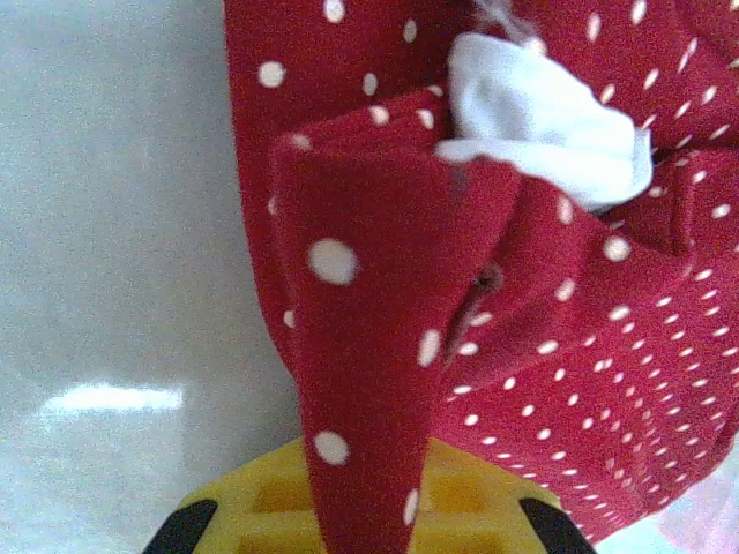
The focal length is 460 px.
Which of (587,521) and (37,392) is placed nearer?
(37,392)

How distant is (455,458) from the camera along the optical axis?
0.074 metres

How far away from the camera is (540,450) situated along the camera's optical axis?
13.5 centimetres

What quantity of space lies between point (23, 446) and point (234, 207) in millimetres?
63

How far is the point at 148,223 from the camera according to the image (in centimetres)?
8.5

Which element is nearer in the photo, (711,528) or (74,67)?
(74,67)

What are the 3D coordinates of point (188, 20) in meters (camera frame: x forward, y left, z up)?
(0.077, 0.030, 0.044)

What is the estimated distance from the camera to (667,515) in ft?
1.024

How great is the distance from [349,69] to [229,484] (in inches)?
2.68

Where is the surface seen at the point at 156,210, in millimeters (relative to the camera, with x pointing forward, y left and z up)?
(85, 39, 13)

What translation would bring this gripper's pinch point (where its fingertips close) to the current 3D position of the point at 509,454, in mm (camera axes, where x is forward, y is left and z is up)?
(38, -42, -16)

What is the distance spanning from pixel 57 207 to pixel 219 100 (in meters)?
0.034

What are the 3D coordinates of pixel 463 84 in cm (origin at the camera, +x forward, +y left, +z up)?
(7.3, -1.6, 3.1)

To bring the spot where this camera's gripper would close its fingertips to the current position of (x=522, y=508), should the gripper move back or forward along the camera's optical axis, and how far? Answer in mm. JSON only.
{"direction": "back", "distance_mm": 33}

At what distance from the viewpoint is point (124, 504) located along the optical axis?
0.339 feet

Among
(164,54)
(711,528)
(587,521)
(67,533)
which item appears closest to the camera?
(164,54)

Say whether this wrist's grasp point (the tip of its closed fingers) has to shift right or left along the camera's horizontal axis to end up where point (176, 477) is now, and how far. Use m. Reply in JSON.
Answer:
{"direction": "left", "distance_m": 0.045}

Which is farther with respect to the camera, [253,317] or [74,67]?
[253,317]

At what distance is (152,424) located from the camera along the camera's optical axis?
0.328ft

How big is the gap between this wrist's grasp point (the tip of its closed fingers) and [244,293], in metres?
0.042

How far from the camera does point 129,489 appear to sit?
103 mm

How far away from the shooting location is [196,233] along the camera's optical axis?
0.090 m

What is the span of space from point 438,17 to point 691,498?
390 millimetres

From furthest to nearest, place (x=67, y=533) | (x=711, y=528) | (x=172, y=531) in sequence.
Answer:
(x=711, y=528), (x=67, y=533), (x=172, y=531)

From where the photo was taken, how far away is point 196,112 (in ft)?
0.269

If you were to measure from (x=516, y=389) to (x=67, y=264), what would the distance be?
107 millimetres
